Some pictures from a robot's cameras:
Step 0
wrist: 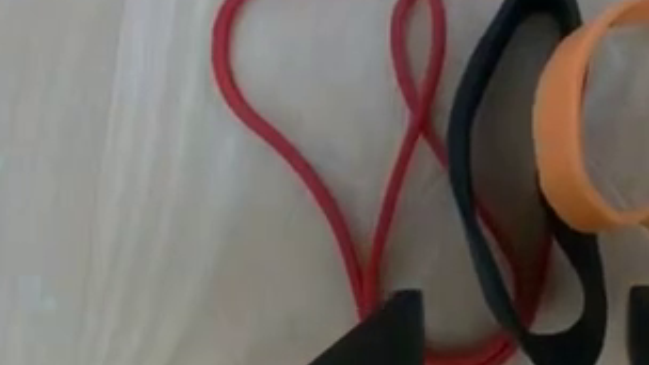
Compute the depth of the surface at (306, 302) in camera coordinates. Roughly 12.5 centimeters
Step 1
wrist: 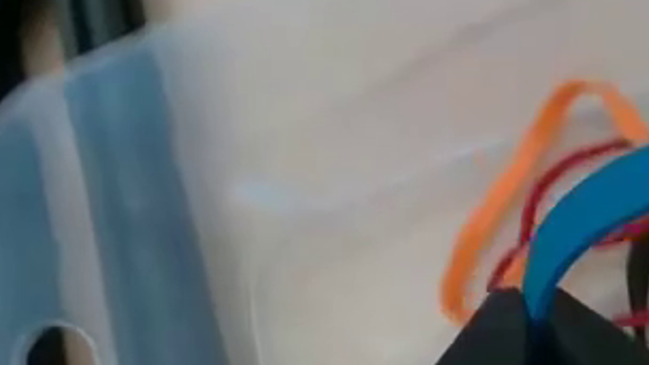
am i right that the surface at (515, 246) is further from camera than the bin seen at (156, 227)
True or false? False
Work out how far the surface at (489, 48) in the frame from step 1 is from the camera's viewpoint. Roughly 19.7 centimeters
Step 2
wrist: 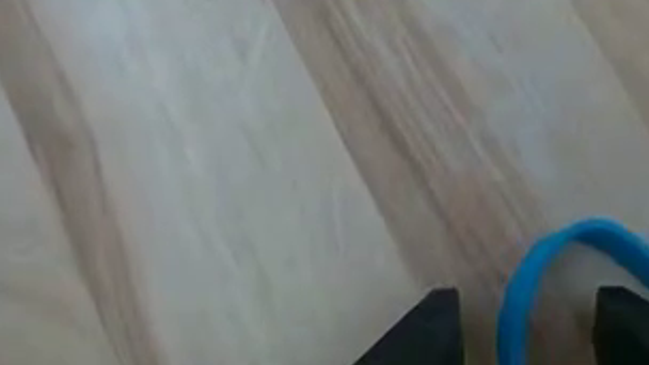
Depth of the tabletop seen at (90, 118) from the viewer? Roughly 11.5 centimeters
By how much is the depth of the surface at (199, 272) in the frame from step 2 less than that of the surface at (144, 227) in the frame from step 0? 2.1 centimeters
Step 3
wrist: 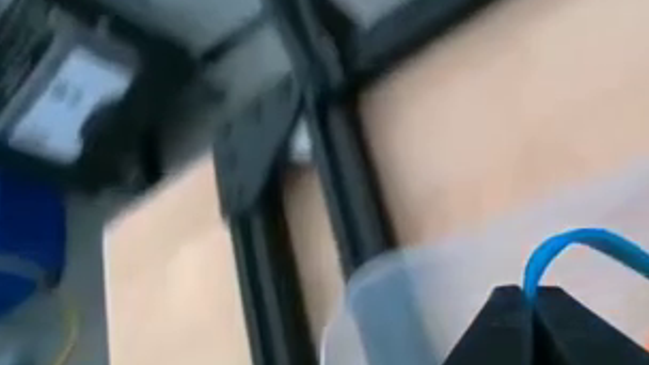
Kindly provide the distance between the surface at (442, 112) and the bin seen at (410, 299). Roughly 8.9 centimeters
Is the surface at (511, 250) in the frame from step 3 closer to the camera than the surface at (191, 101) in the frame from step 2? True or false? False
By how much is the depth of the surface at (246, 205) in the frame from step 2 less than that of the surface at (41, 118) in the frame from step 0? 2.3 centimeters
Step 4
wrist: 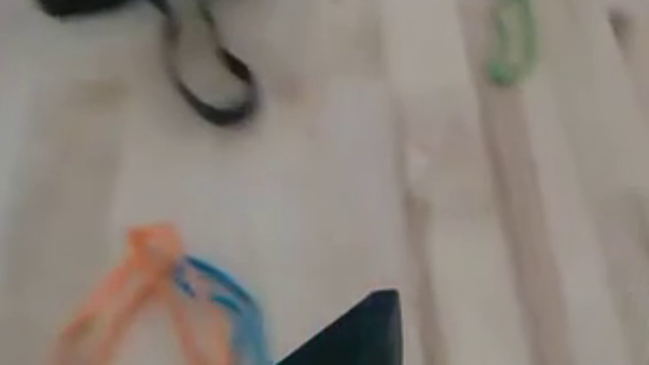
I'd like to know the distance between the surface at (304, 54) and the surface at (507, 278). Roughly 17.4 centimeters
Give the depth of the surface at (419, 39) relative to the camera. Roughly 40.5 centimeters
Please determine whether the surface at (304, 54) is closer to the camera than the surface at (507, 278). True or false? False
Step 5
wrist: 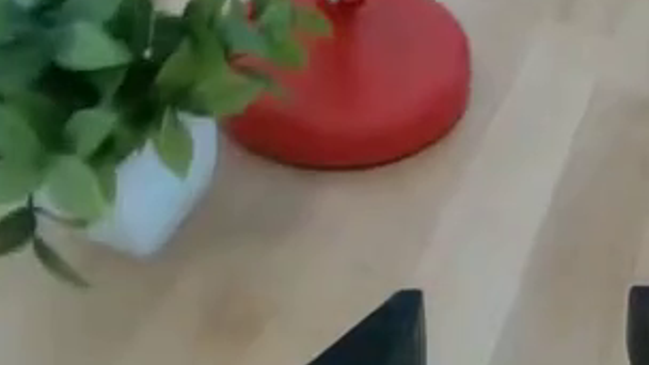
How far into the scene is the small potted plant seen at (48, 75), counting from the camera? Roughly 24.1 centimeters
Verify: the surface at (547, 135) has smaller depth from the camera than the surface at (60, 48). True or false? False
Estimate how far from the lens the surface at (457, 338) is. Roughly 28.7 centimeters
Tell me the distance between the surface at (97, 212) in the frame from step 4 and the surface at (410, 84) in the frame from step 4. Roughly 17.3 centimeters
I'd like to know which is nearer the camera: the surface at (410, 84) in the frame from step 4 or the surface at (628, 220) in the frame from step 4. The surface at (628, 220) in the frame from step 4
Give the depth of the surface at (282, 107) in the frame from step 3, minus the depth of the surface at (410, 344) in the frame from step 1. 16.3 centimeters
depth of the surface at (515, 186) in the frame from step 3 Roughly 28.2 centimeters
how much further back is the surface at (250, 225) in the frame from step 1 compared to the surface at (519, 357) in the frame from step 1 Roughly 14.3 centimeters
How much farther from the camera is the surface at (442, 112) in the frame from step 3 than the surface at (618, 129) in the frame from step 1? 14.8 centimeters
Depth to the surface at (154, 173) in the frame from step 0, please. Roughly 12.8 centimeters
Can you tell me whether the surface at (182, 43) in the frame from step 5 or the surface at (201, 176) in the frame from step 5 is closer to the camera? The surface at (182, 43) in the frame from step 5
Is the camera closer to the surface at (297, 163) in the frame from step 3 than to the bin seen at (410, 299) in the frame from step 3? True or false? False
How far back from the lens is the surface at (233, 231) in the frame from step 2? Roughly 10.8 centimeters
